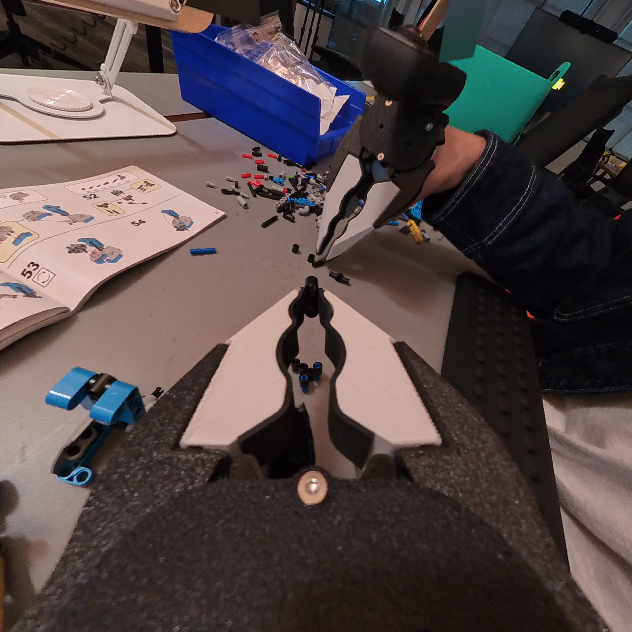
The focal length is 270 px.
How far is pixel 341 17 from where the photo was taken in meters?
4.486

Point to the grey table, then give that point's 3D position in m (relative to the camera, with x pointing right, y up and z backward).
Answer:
(205, 325), at (-0.090, -0.007, -0.215)

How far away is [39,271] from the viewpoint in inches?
7.48

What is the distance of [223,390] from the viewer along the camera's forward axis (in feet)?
0.250

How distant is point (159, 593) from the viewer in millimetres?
39

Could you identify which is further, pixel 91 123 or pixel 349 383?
pixel 91 123

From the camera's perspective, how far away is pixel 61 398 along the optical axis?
97 millimetres

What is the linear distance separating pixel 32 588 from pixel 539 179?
0.461 metres

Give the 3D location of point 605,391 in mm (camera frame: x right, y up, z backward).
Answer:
(245, -64, -224)

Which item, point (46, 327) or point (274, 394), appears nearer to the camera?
point (274, 394)

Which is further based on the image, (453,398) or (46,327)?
(46,327)

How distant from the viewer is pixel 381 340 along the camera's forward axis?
0.096 meters

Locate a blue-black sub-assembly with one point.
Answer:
[95,420]

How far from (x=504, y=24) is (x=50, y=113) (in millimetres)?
7286

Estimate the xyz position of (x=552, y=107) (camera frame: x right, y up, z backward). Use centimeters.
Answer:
(361.2, 318.4, -405.5)

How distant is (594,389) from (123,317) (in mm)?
395

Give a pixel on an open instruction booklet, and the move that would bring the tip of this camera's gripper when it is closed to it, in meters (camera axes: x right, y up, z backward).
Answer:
(85, 232), offset (-0.191, 0.055, -0.068)

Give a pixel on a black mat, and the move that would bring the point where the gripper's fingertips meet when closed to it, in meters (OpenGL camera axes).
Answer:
[496, 376], offset (0.173, -0.073, -0.102)

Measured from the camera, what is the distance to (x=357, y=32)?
4571 millimetres

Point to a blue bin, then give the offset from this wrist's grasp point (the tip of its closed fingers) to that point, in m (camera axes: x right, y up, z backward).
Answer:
(260, 92), offset (-0.087, 0.332, -0.259)

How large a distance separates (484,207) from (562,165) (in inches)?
225.03

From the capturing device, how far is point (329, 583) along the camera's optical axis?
4.0 cm

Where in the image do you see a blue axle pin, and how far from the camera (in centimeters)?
(202, 251), 25.9 centimeters
